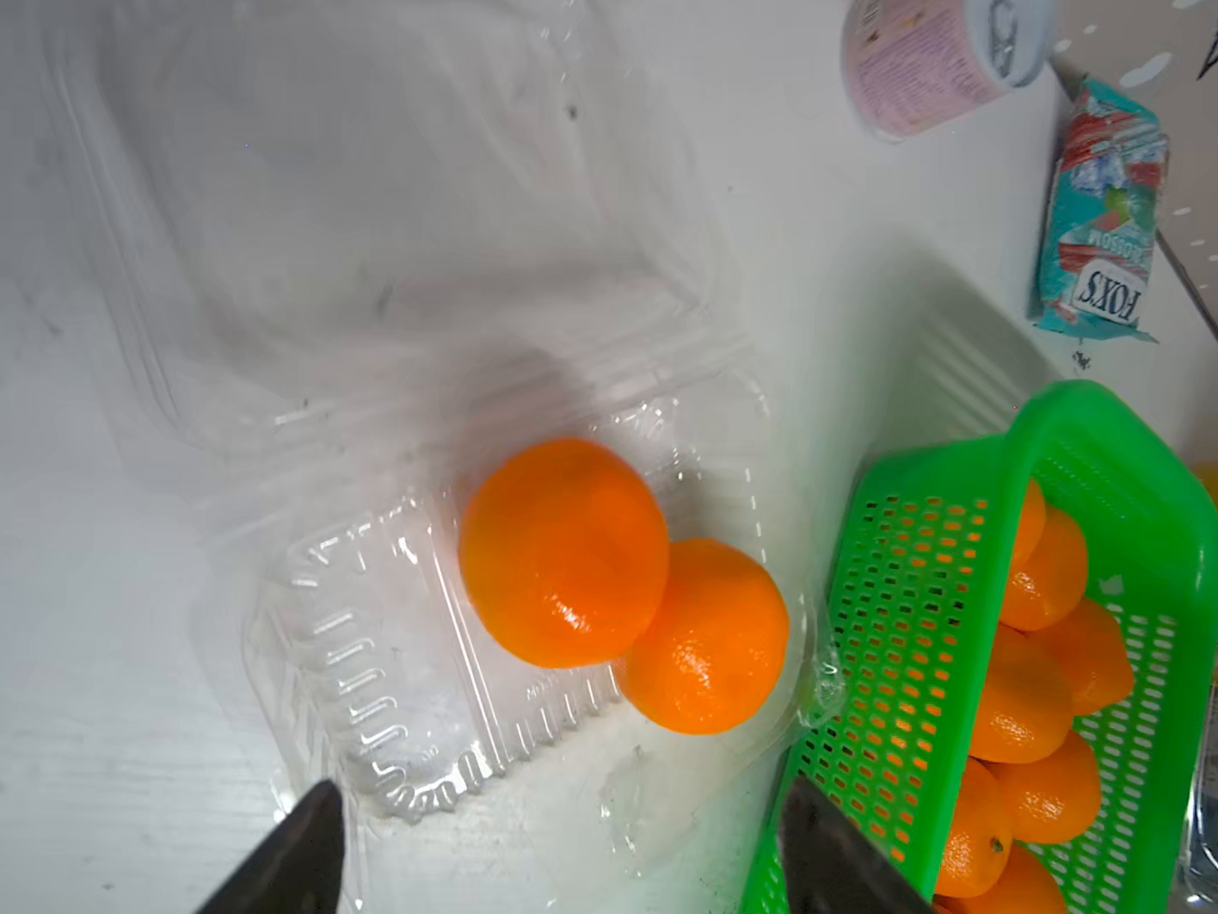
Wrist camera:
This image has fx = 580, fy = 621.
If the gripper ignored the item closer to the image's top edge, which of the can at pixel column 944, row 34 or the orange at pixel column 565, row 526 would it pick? the orange
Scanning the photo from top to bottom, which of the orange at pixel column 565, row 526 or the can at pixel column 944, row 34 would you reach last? the orange
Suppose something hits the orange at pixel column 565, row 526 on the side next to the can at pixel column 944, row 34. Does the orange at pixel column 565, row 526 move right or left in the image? left
